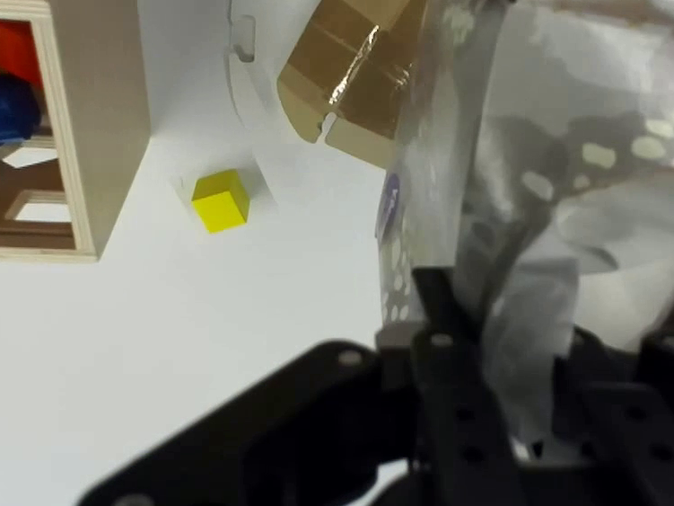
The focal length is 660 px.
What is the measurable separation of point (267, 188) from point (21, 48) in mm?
183

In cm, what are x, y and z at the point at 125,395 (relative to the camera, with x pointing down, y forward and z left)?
(13.2, 61.0, 19.6)

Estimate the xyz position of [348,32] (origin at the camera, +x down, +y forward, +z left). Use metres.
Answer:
(-0.120, 0.358, -0.006)

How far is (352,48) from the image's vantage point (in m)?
0.36

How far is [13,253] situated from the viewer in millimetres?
340

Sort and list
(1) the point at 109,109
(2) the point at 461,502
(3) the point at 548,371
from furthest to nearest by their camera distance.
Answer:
(1) the point at 109,109, (3) the point at 548,371, (2) the point at 461,502

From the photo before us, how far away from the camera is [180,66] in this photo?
1.382 ft

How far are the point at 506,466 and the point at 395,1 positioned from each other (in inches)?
11.95

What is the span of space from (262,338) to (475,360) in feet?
1.51

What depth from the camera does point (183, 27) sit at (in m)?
0.41

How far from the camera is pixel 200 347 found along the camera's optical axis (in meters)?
0.57

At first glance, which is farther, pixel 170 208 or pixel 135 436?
pixel 135 436

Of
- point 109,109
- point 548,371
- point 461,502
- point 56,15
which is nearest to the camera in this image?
point 461,502

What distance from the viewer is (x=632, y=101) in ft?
0.42

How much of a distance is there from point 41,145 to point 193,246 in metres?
0.13

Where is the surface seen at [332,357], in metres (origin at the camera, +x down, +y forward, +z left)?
(0.019, 0.120, 0.001)

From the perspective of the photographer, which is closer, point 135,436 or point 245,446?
point 245,446

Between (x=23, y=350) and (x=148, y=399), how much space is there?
0.12 m

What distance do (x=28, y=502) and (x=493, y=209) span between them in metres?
0.73

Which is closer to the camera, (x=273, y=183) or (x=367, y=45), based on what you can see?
(x=367, y=45)

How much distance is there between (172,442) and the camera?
9.8 centimetres

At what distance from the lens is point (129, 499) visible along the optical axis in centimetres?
8.7

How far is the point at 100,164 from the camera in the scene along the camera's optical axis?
0.34 meters
